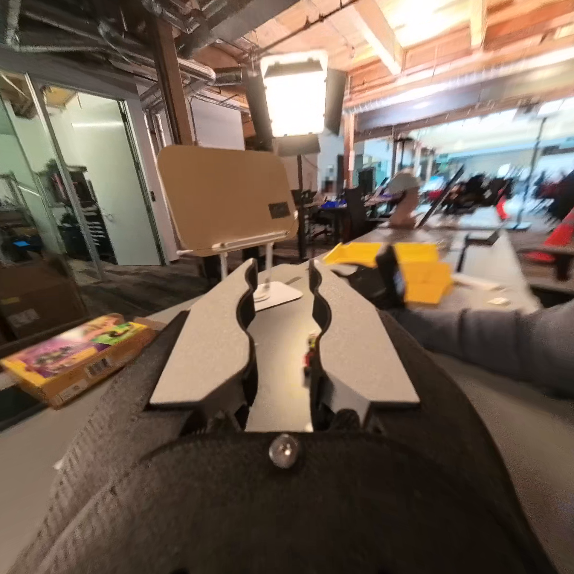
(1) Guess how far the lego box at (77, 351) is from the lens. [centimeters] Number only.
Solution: 38.3
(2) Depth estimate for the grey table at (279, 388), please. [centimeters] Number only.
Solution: 34.8
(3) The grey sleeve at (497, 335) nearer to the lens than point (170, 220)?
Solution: yep
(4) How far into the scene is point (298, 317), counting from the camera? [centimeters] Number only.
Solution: 55.1
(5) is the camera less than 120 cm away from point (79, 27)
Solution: nope
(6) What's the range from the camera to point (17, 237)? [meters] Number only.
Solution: 2.676
